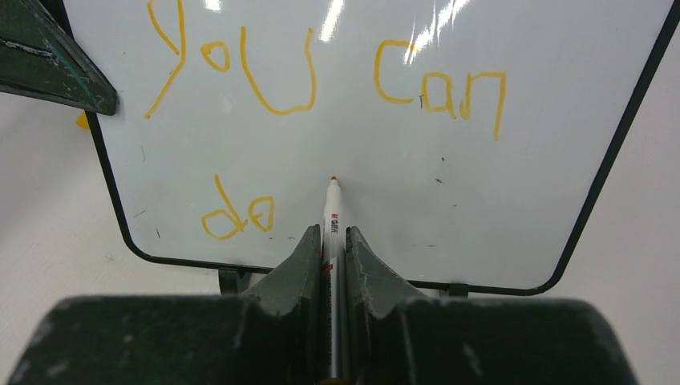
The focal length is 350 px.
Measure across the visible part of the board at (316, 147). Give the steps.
Actual span ≈ 30.7 cm
Edge pixels: (98, 147), (618, 147)
Span in pixels = 618 − 98 = 520 px
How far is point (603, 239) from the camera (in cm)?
29.0
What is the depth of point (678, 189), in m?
0.313
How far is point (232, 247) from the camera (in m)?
0.245
